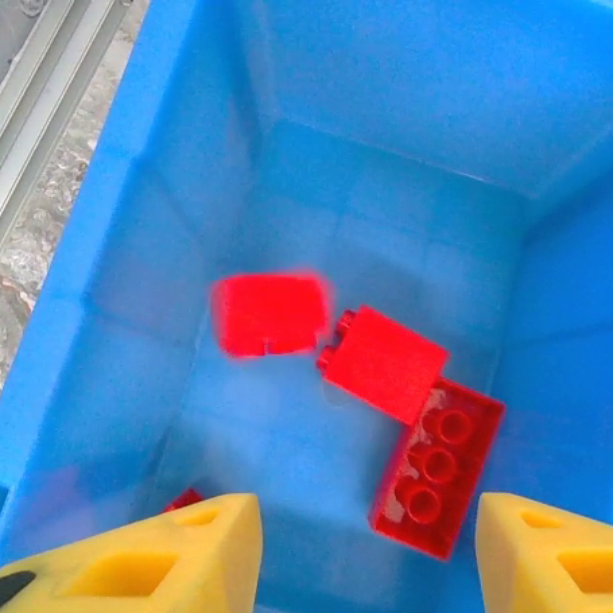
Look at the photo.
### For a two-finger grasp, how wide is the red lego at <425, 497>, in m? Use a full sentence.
Side to side, the width of the red lego at <425, 497> is about 0.034 m.

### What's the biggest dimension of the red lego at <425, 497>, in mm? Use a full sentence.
The length of the red lego at <425, 497> is about 64 mm.

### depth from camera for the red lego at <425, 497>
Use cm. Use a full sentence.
The red lego at <425, 497> has a depth from the camera of 20.8 cm.

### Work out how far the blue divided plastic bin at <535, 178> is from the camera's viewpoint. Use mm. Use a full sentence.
The camera is separated from the blue divided plastic bin at <535, 178> by 230 mm.

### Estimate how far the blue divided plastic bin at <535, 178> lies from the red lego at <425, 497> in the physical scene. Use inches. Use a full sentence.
The actual distance between the red lego at <425, 497> and the blue divided plastic bin at <535, 178> is close to 5.6 in.

